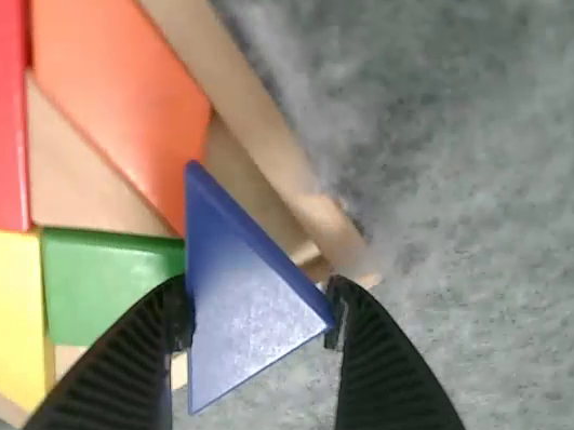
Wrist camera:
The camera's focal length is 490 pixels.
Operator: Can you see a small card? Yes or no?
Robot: no
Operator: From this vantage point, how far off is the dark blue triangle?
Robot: approximately 0.106 m
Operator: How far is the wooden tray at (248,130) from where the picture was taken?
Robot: approximately 0.109 m
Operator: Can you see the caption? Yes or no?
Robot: no
